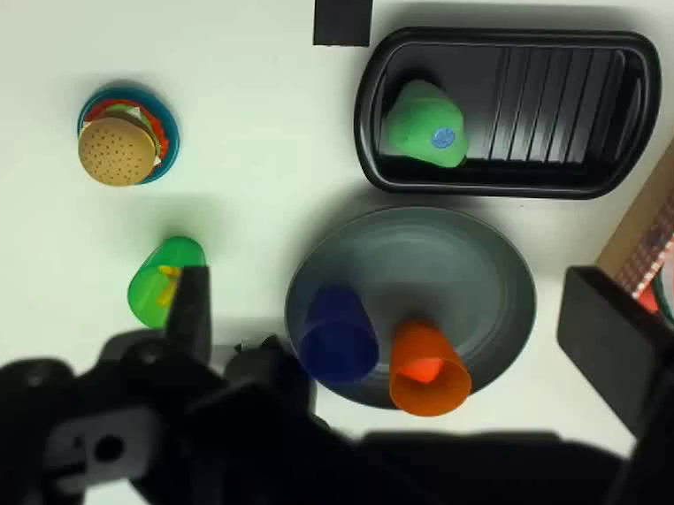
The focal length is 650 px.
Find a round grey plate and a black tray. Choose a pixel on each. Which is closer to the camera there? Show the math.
Round grey plate: pixel (429, 263), depth ≈ 67.3 cm
Black tray: pixel (555, 89), depth ≈ 58.0 cm
Depths: 58.0 < 67.3
Answer: black tray
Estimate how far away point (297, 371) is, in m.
0.708
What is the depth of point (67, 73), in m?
0.611
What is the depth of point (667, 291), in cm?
58.4
